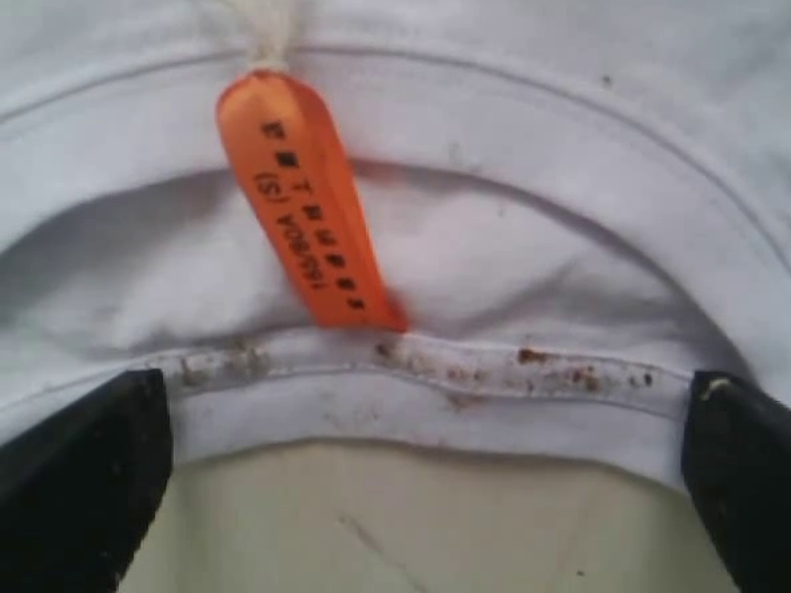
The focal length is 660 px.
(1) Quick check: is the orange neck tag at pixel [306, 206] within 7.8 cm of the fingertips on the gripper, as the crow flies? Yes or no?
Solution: yes
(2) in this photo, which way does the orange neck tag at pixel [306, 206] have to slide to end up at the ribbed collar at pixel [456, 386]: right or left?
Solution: right
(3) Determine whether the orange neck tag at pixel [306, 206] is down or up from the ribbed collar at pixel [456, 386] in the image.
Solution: up
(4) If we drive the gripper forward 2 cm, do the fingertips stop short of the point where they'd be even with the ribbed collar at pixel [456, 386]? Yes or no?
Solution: no
